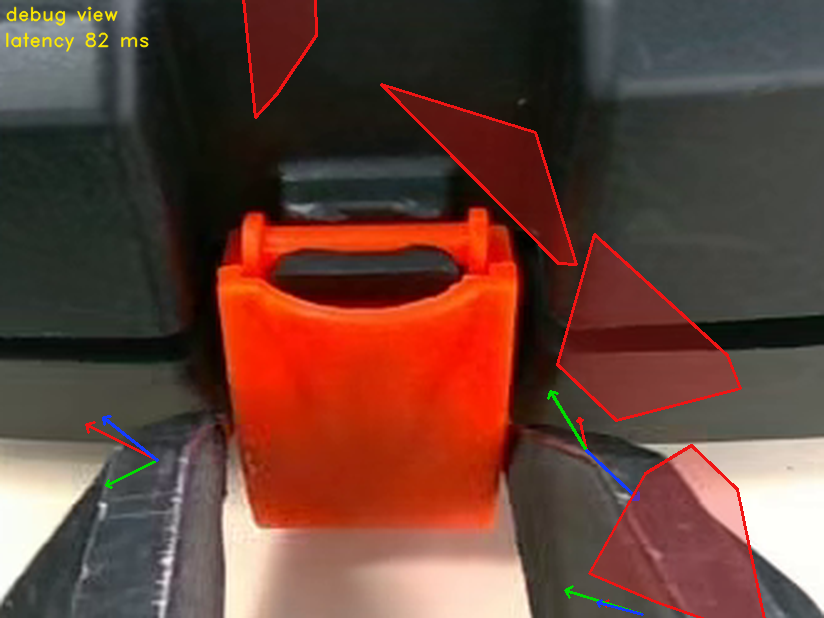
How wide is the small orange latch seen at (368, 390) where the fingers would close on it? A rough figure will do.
~3 cm
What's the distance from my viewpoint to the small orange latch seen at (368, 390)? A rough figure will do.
~9 cm
